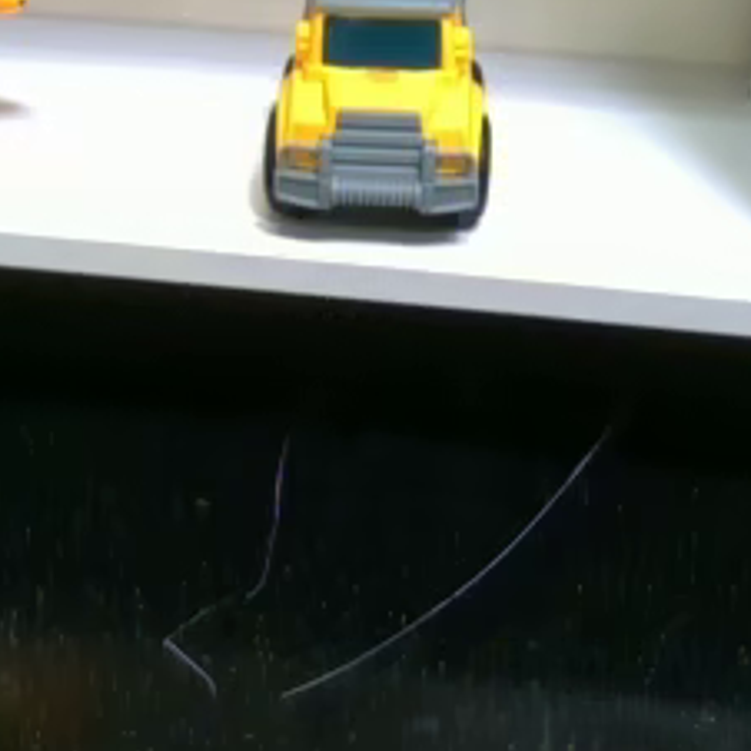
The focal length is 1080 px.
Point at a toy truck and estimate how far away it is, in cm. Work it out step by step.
Location: (377, 147)
Edge pixels: (286, 66), (478, 77)
Apparent size = √((478 − 286)² + (77 − 66)²) = 192 px
Physical size ≈ 5.3 cm
Depth = focal length × physical size / apparent size = 1080 × 5.3 / 192 = 29.8 cm
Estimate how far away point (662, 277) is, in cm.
30.1
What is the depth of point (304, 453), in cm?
37.8
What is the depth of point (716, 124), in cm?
39.4
